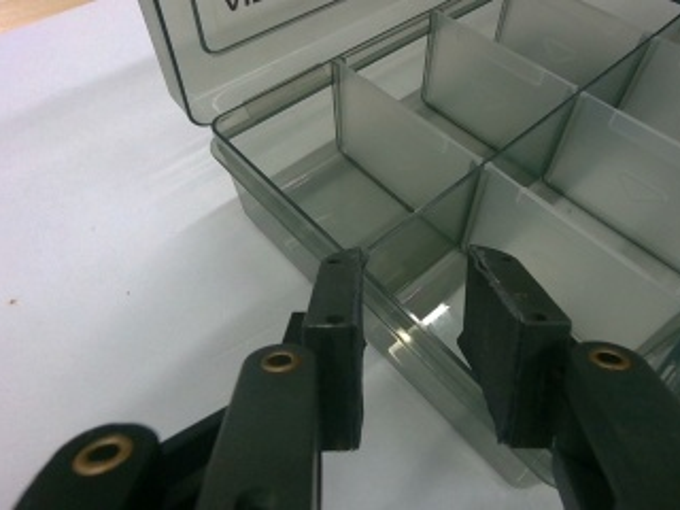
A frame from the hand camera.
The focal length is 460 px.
Input: depth of the spot at (x=117, y=143)
I need it in millimetres.
Output: 198
Input: is the spot at (x=202, y=28) closer than 70 millimetres to the camera
Output: no
Input: Say the depth of the spot at (x=35, y=292). I need it in millimetres.
Output: 159
Input: how far away is the spot at (x=137, y=192) from the camera in this shot
I need it in millimetres.
Output: 183
Input: How far does the spot at (x=35, y=292) sit from the spot at (x=219, y=236) in millimetres?
Output: 61
Input: What's the range from the camera to the spot at (x=219, y=236) in millimetres?
Output: 169
